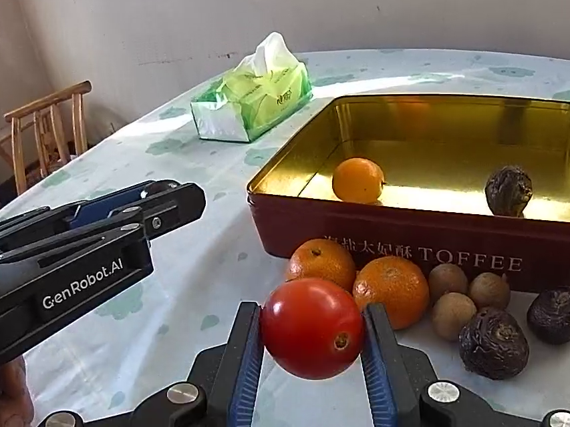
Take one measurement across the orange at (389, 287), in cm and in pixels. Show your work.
Actual size ≈ 4.0 cm
Opposite edges: (361, 271), (426, 308)
Size in pixels = √((426 − 361)² + (308 − 271)²) = 75 px
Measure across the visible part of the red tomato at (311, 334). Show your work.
Actual size ≈ 2.8 cm
Opposite edges: (311, 278), (311, 379)
Size in pixels = 379 − 278 = 101 px
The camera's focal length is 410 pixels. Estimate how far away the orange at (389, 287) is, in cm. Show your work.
Distance from the camera = focal length × actual size / size in pixels = 410 × 4.0 / 75 = 21.9 cm
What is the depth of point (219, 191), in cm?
38.6
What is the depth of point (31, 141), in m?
1.297
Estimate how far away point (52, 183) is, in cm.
51.7
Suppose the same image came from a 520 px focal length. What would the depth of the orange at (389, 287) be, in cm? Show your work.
Distance from the camera = focal length × actual size / size in pixels = 520 × 4.0 / 75 = 27.7 cm
